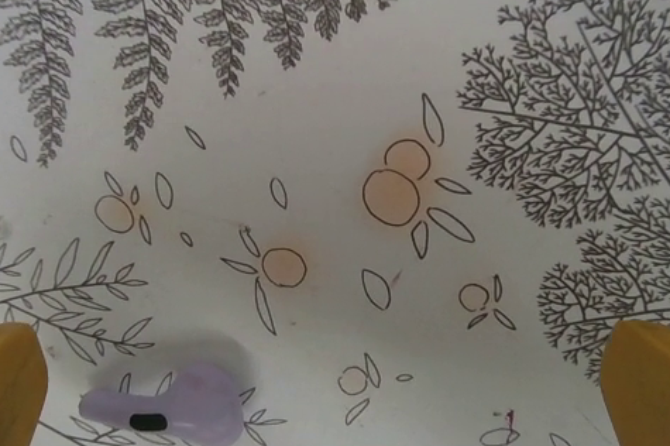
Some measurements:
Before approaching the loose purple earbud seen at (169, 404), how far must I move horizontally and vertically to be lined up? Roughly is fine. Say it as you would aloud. left: thirty millimetres, then down: twenty millimetres
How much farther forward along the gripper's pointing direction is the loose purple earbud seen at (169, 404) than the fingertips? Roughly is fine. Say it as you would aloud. six millimetres
